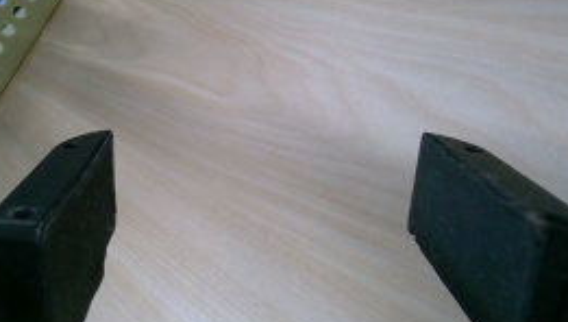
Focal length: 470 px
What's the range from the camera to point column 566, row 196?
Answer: Roughly 14.6 cm.
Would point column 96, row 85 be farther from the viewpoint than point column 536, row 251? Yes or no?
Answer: Yes
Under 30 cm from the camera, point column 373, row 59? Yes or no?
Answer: Yes
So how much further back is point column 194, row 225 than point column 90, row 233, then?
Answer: Something like 12.7 cm.
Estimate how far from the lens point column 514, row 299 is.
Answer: 7.1 cm.
